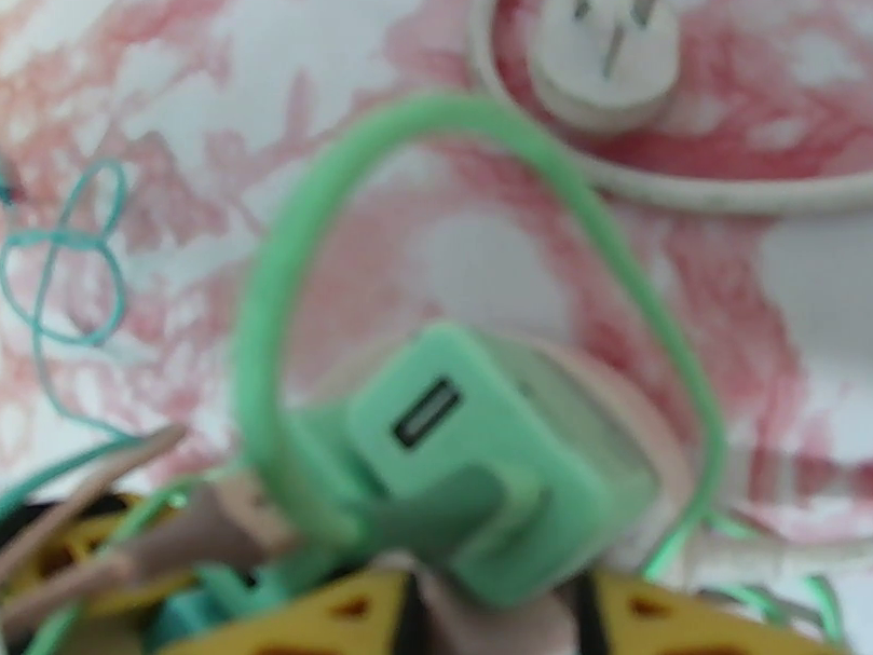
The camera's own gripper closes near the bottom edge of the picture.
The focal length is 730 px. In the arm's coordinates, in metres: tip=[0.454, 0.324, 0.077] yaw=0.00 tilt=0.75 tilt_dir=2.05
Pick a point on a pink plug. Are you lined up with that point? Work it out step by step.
Pink plug: pixel (488, 651)
Going straight down, the gripper lands at: (532, 605)
Error right in the picture ~ -0.008 m
Error up in the picture ~ -0.009 m
Picture right, in the arm's axes = (cos(yaw), sin(yaw)) = (cos(0.00), sin(0.00)) = (1.000, 0.000)
Picture up, in the arm's axes = (-sin(yaw), cos(yaw)) = (0.000, 1.000)
Move = error right * picture right + error up * picture up = -0.008 * (1.000, 0.000) + (-0.009) * (0.000, 1.000) = (-0.008, -0.009) m
Target = tip + move = (0.454, 0.324) + (-0.008, -0.009) = (0.446, 0.315) m
Length of the move = sqrt((-0.008)**2 + (-0.009)**2) = 0.012 m
Lined up (within 0.02 m)? 0.012 < 0.02, so yes
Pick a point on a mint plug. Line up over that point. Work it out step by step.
Mint plug: pixel (492, 478)
Going straight down, the gripper lands at: (532, 605)
Error right in the picture ~ -0.004 m
Error up in the picture ~ 0.020 m
Picture right, in the arm's axes = (cos(yaw), sin(yaw)) = (cos(0.00), sin(0.00)) = (1.000, 0.000)
Picture up, in the arm's axes = (-sin(yaw), cos(yaw)) = (0.000, 1.000)
Move = error right * picture right + error up * picture up = -0.004 * (1.000, 0.000) + 0.020 * (0.000, 1.000) = (-0.004, 0.020) m
Target = tip + move = (0.454, 0.324) + (-0.004, 0.020) = (0.450, 0.344) m
Length of the move = sqrt((-0.004)**2 + 0.020**2) = 0.02040 m
Lined up already (within 0.02 m)? 0.02040 >= 0.02, so no
